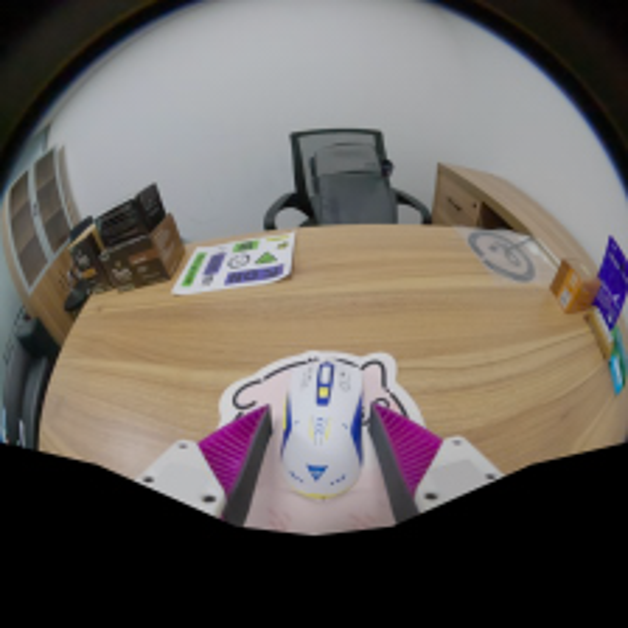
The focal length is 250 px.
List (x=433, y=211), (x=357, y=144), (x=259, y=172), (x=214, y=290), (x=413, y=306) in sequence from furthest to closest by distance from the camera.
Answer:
(x=259, y=172), (x=433, y=211), (x=357, y=144), (x=214, y=290), (x=413, y=306)

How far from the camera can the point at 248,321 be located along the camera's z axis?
298 millimetres

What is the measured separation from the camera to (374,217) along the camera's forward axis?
87.7 cm

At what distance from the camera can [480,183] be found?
27.69 inches

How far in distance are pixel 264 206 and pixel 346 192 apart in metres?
0.785

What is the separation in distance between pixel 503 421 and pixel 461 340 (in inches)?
4.37

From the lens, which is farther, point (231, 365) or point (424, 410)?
point (231, 365)

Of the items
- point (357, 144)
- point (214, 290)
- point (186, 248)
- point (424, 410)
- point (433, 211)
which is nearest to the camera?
point (424, 410)

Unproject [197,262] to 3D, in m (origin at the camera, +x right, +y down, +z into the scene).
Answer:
(-0.215, -0.094, 0.409)

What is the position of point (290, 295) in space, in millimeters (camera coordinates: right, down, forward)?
(-32, -23, 324)

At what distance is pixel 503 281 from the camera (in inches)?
12.07

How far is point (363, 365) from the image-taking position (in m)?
0.236

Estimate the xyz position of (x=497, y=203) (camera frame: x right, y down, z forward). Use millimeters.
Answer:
(602, -362, 568)

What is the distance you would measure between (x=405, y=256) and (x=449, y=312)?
0.129 metres

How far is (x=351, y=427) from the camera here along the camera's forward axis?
165 millimetres

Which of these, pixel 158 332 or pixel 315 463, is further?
pixel 158 332

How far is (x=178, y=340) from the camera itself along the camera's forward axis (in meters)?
0.284

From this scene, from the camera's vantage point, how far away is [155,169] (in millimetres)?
1168

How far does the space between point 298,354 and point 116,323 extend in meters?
0.335

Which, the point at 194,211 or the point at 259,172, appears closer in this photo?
the point at 259,172

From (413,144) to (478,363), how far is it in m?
1.458

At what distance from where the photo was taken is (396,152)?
1.178m

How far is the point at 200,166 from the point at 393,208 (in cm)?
120.9
